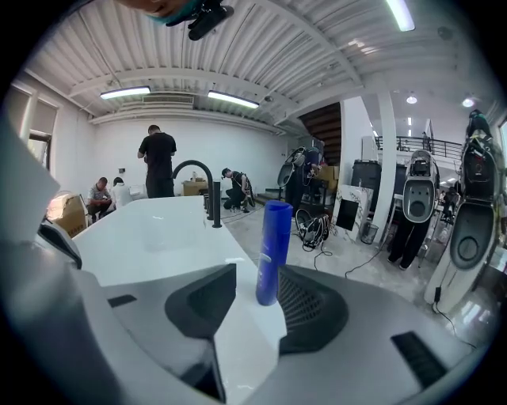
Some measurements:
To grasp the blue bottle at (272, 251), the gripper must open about 0.04 m.
